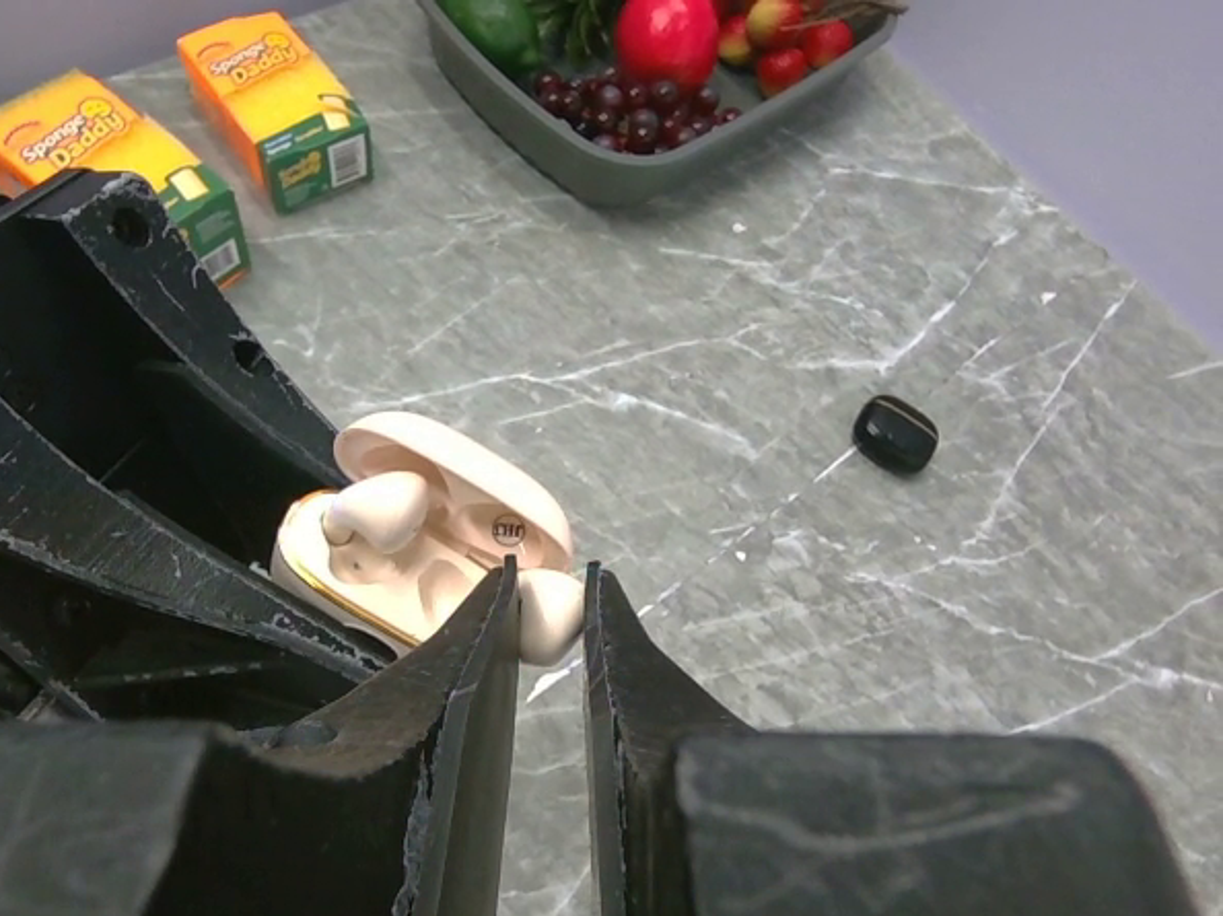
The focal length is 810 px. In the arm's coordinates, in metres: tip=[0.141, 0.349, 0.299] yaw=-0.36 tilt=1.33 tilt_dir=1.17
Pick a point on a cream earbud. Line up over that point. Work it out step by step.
Cream earbud: pixel (548, 591)
Spot straight below the gripper: (482, 774)
Offset right in the image ≈ 0.000 m
Offset up in the image ≈ 0.000 m
Image right, in the arm's axes = (cos(yaw), sin(yaw)) = (cos(-0.36), sin(-0.36)) = (0.936, -0.352)
Image up, in the arm's axes = (-sin(yaw), cos(yaw)) = (0.352, 0.936)
Move = offset right · image right + offset up · image up = 0.000 · (0.936, -0.352) + 0.000 · (0.352, 0.936) = (0.000, 0.000) m
Goal = tip + move = (0.141, 0.349) + (0.000, 0.000) = (0.141, 0.349) m
Length of the move = √(0.000² + 0.000²) = 0.000 m
Lined up already (within 0.02 m)? 0.000 < 0.02, so yes
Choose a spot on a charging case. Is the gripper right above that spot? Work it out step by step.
Charging case: pixel (493, 513)
Spot straight below the gripper: (482, 774)
Offset right in the image ≈ -0.011 m
Offset up in the image ≈ 0.018 m
Image right, in the arm's axes = (cos(yaw), sin(yaw)) = (cos(-0.36), sin(-0.36)) = (0.936, -0.352)
Image up, in the arm's axes = (-sin(yaw), cos(yaw)) = (0.352, 0.936)
Move = offset right · image right + offset up · image up = -0.011 · (0.936, -0.352) + 0.018 · (0.352, 0.936) = (-0.004, 0.021) m
Goal = tip + move = (0.141, 0.349) + (-0.004, 0.021) = (0.137, 0.370) m
Length of the move = √((-0.004)² + 0.021²) = 0.021 m
Lined up (within 0.02 m)? 0.021 ≥ 0.02, so no
